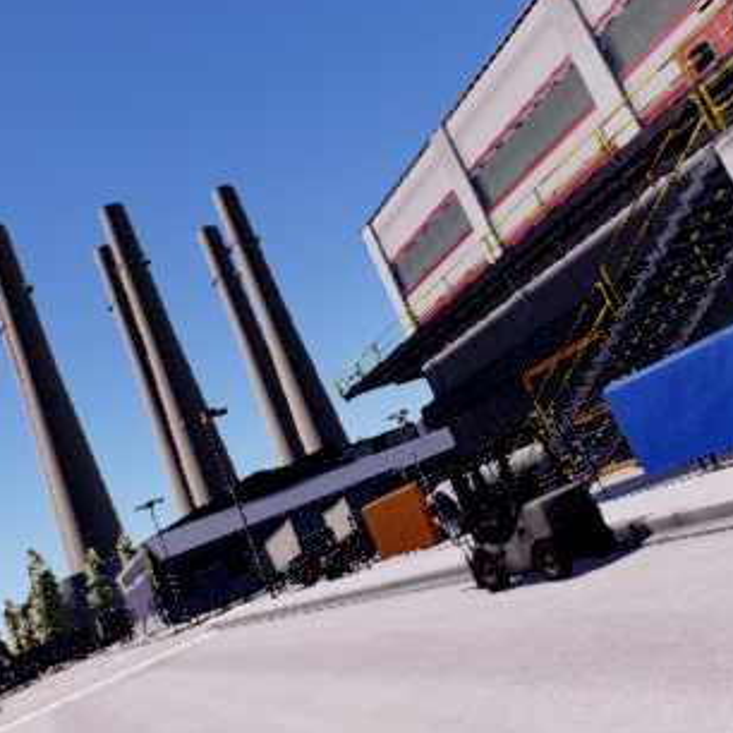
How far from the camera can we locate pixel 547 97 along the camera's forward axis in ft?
85.1

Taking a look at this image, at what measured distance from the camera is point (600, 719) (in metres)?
5.26

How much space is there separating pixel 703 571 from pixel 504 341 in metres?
23.7

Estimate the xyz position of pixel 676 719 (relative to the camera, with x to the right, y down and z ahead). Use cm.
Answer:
(192, 217, 471)

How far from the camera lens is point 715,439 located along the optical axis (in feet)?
45.2

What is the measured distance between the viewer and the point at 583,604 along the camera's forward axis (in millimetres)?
8917

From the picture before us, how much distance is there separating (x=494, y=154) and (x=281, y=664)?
68.0 ft

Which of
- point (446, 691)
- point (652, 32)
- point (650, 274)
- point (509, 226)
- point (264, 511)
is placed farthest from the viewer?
point (264, 511)

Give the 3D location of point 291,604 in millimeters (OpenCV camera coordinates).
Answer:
(-2647, 8498, 27589)

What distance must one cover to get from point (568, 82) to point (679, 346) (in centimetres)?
1143

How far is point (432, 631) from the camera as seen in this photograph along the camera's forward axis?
11.5 metres

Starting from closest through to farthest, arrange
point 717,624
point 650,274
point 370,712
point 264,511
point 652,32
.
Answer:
point 717,624 < point 370,712 < point 650,274 < point 652,32 < point 264,511

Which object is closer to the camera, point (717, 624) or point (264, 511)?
point (717, 624)

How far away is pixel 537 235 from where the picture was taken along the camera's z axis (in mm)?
23354

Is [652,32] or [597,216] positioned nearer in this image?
[652,32]

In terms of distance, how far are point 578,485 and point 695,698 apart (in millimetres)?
6477

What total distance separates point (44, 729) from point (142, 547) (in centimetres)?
4844

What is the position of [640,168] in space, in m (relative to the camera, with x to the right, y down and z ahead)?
(8.02, -5.78, 22.09)

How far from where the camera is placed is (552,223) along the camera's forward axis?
22690mm

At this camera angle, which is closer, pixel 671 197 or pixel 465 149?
pixel 671 197

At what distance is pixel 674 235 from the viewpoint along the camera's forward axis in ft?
45.0

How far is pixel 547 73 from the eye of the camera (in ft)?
83.6

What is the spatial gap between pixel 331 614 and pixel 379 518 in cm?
546
